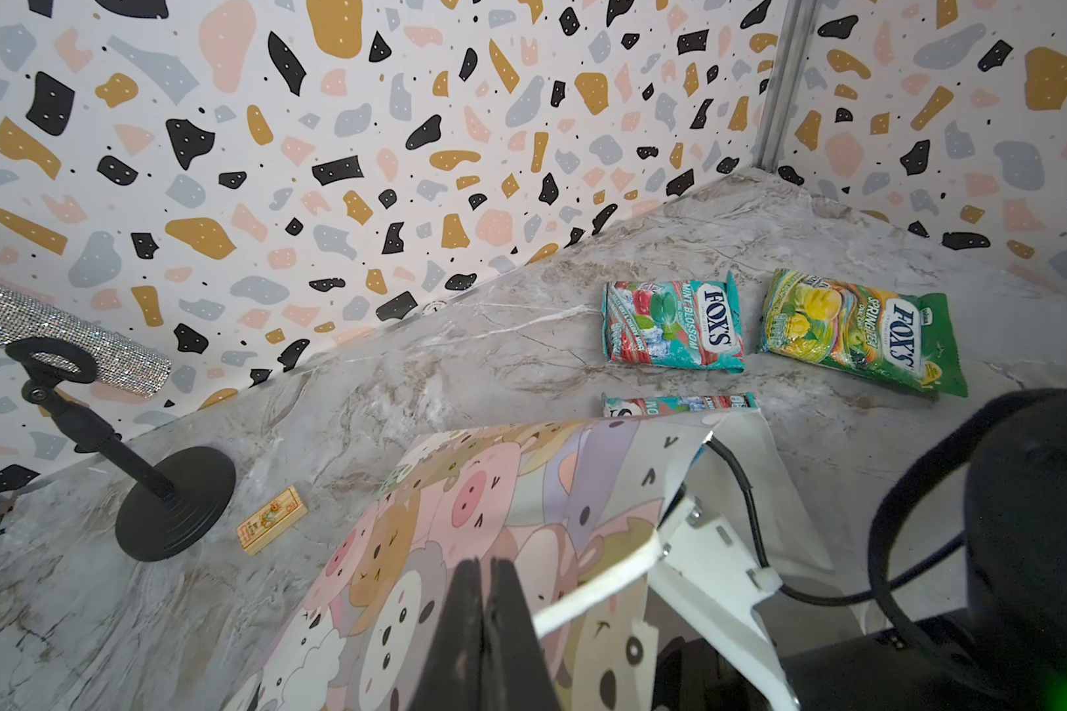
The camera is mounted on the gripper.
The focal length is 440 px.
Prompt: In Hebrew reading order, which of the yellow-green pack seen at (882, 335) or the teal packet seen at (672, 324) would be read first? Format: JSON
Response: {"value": "the yellow-green pack"}

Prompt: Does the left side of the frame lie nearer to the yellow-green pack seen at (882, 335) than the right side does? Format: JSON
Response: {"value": "no"}

